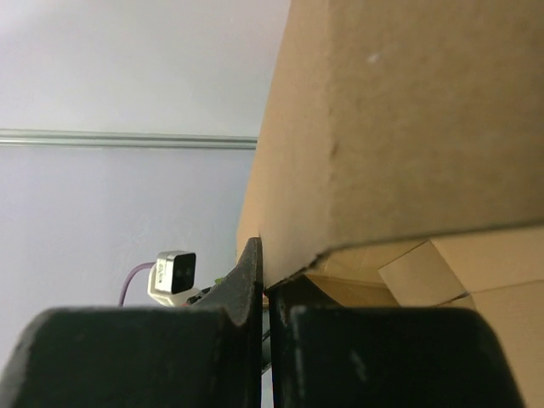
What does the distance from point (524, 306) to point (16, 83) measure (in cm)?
82.2

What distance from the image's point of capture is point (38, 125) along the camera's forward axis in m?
0.76

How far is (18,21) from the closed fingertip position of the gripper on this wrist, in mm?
576

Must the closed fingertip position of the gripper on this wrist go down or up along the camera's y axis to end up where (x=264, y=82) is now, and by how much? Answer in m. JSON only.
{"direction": "up", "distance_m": 0.271}

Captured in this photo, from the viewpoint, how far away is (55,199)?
774mm

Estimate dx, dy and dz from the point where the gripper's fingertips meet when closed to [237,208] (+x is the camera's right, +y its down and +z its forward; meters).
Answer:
(-0.086, -0.007, 0.743)

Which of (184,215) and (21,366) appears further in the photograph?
(184,215)

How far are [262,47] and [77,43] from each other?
304 mm

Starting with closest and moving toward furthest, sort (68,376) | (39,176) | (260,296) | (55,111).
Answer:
(68,376) → (260,296) → (55,111) → (39,176)

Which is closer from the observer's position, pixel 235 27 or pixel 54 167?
pixel 235 27

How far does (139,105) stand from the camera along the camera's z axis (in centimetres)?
72.6

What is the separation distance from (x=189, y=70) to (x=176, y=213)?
361 mm

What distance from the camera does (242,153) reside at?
0.94 metres

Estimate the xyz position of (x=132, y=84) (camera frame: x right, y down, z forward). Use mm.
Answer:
(-273, -236, 651)

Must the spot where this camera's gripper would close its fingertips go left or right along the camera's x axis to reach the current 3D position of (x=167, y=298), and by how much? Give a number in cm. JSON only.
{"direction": "left", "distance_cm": 10.2}

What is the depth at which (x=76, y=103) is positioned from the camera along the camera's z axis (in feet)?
2.27

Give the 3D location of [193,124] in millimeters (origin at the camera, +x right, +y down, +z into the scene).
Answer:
(-193, -200, 828)

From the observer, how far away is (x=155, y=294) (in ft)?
1.13

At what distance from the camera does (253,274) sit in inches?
3.96

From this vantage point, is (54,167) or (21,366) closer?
(21,366)

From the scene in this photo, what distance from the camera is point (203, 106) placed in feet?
2.48

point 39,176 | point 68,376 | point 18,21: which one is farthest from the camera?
point 39,176

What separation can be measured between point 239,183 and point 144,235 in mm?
278

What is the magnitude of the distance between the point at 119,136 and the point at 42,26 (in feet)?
1.15

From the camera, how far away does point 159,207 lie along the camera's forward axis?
83.6 cm

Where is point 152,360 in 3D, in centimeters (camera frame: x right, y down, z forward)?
(-1.1, 1.5, 3.1)

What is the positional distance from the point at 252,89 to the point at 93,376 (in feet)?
2.38
